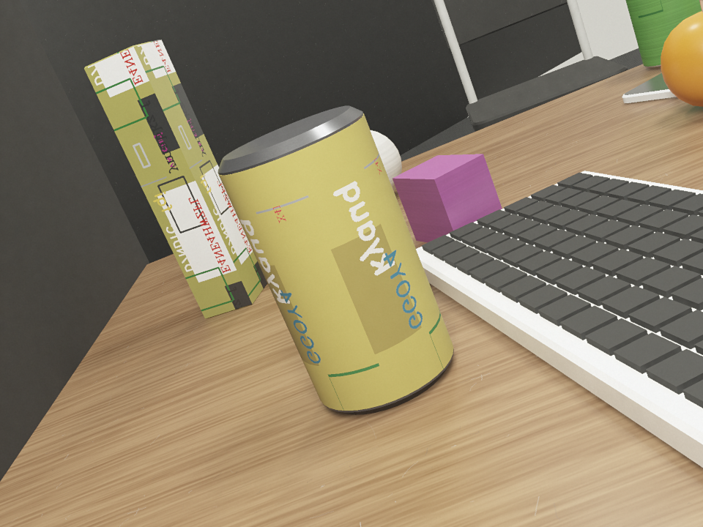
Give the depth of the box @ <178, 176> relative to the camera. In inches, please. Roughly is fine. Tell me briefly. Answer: Roughly 21 inches.
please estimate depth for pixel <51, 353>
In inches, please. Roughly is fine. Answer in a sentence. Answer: I'd say 21 inches.
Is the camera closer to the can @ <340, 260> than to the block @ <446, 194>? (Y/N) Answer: Y
